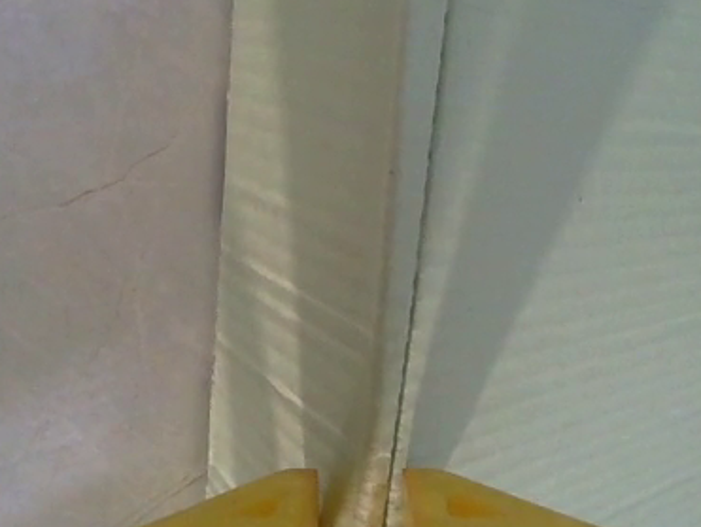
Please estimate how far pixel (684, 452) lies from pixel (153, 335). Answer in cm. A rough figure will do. 10
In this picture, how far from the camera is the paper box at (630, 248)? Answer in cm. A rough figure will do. 11
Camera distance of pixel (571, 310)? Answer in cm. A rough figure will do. 10
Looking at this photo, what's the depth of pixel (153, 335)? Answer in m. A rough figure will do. 0.11
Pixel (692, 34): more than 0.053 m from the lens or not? Yes
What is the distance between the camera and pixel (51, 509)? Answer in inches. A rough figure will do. 4
